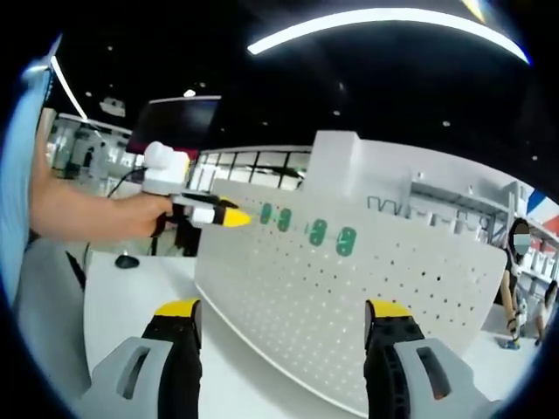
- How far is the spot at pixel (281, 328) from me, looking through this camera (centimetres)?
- 31.9 centimetres from the camera.
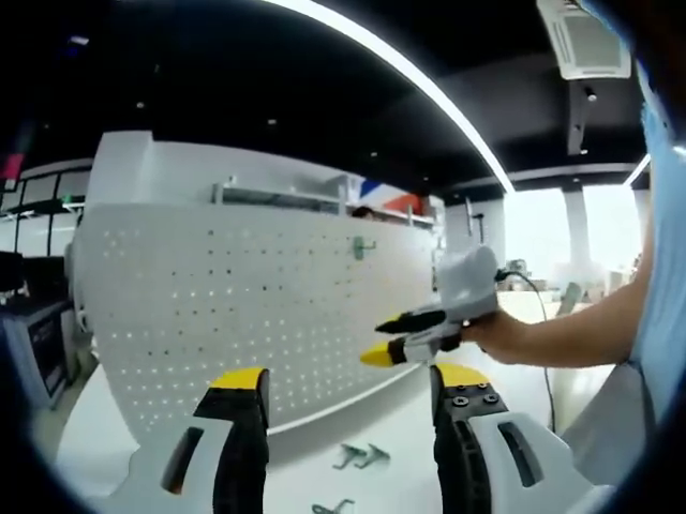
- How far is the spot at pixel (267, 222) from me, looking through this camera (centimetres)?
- 31.1 centimetres from the camera.
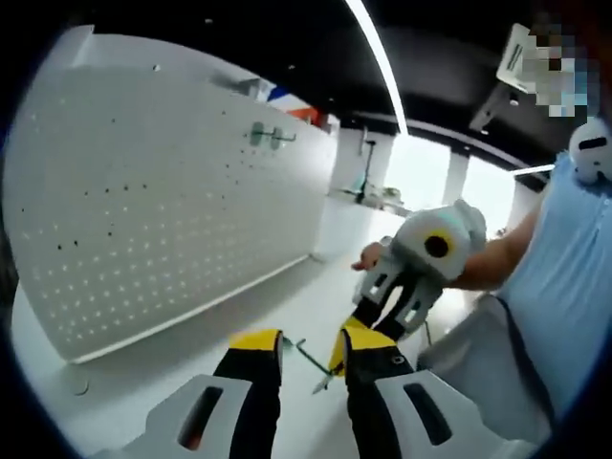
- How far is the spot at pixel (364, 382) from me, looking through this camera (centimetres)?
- 6.1 centimetres from the camera.
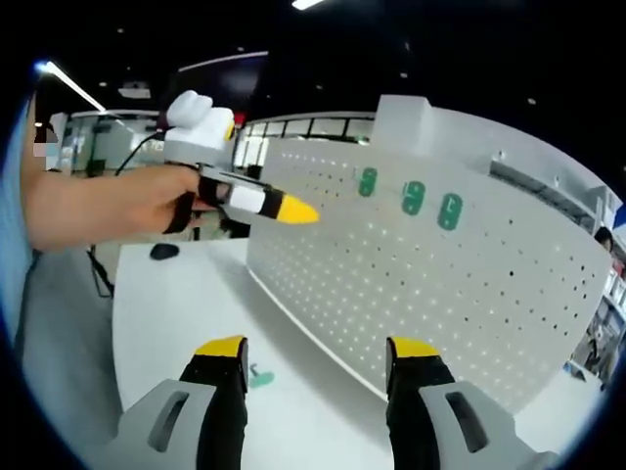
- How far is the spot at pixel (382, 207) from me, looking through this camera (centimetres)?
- 27.6 centimetres from the camera.
